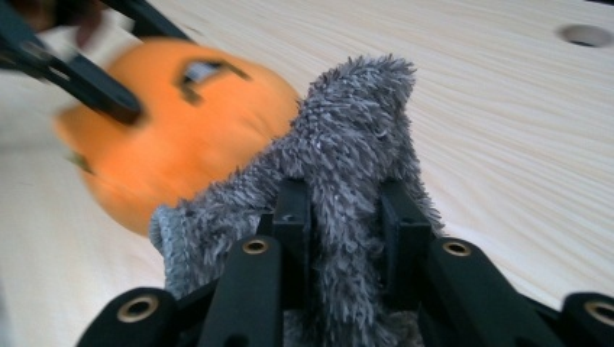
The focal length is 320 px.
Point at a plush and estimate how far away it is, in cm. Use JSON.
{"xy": [220, 104], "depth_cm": 14.5}
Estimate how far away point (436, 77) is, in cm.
29.4
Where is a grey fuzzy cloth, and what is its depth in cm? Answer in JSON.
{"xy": [343, 149], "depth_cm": 8.8}
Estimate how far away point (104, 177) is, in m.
0.15
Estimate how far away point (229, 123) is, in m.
0.14
